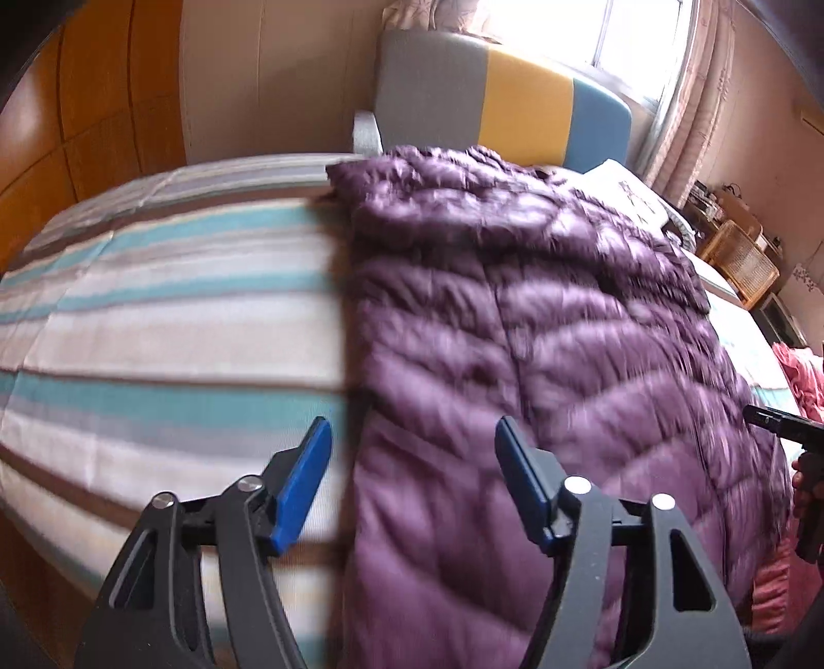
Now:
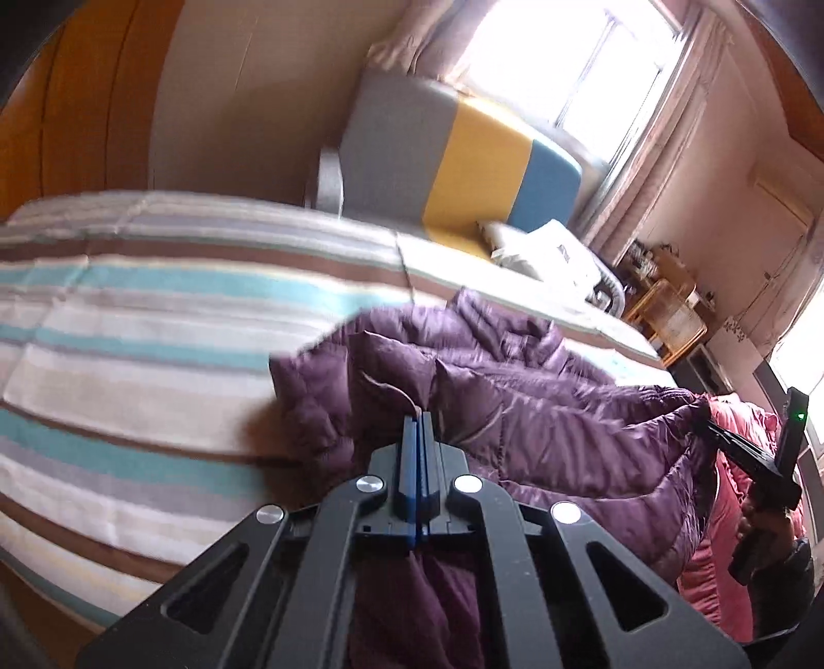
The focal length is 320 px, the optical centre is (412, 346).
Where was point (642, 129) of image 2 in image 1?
[680, 62]
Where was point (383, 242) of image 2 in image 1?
hidden
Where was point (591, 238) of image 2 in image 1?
[653, 179]
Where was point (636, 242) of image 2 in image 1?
[698, 183]
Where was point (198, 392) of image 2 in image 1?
[194, 316]
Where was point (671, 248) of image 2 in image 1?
[733, 190]
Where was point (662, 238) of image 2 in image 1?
[723, 178]
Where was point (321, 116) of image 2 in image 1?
[351, 86]
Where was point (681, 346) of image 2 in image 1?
[755, 291]
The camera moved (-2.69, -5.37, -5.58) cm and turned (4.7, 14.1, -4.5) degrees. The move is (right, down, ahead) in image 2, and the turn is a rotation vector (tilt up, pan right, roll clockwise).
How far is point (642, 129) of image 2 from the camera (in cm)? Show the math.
Match in image 1: (680, 62)
Lens distortion: too large to triangulate
Depth ≈ 107.4 cm
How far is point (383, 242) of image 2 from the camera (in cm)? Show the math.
Match in image 1: hidden, so can't triangulate
Depth ≈ 44.8 cm
